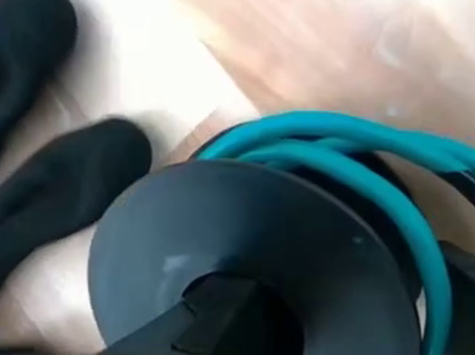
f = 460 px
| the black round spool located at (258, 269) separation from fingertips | 33 mm. |
